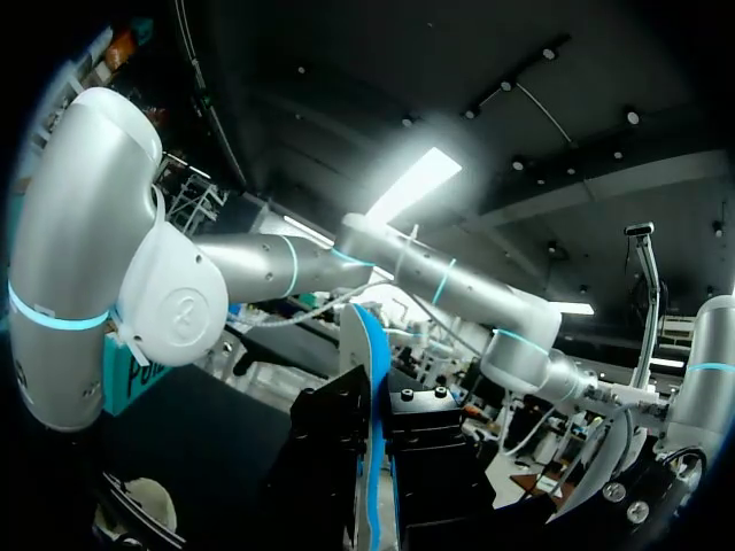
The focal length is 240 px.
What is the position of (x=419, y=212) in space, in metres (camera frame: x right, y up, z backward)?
(0.640, 0.992, -3.326)

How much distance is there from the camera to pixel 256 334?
1393mm

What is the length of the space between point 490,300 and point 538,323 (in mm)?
115

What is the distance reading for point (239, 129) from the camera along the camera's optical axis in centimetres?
273.9

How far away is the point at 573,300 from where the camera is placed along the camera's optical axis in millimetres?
3283

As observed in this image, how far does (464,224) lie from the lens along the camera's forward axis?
286.4cm

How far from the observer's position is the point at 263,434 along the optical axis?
1.629ft

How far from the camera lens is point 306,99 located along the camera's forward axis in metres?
2.129

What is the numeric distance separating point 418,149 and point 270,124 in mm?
2203

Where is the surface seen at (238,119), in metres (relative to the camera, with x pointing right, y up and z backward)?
(-2.001, 2.383, -2.538)

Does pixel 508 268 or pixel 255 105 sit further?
pixel 508 268

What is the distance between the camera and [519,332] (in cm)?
39.4

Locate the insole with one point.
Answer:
[372,379]

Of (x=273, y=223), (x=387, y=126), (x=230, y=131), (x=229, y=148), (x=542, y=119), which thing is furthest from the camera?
(x=273, y=223)

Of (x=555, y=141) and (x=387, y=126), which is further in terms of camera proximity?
(x=387, y=126)

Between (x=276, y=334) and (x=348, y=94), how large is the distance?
236.2 centimetres

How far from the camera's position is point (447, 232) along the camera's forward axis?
3.430 metres

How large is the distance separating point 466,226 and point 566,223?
4.272ft
